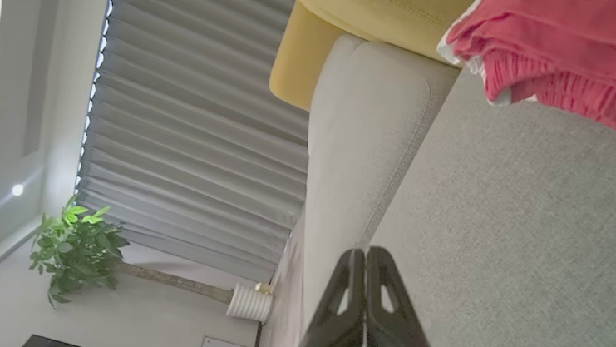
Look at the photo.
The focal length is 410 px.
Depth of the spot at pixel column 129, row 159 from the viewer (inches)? Maybe 162.2 in.
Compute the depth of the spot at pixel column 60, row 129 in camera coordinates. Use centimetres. About 405.0 cm from the camera.
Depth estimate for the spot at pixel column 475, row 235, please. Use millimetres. Approximately 246 mm.
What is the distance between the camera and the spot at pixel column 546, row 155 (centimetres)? Roughly 21.3 cm.
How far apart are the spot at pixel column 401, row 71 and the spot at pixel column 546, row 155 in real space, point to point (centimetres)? Estimated: 61.0 cm.
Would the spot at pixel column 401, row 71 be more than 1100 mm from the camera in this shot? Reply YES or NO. NO
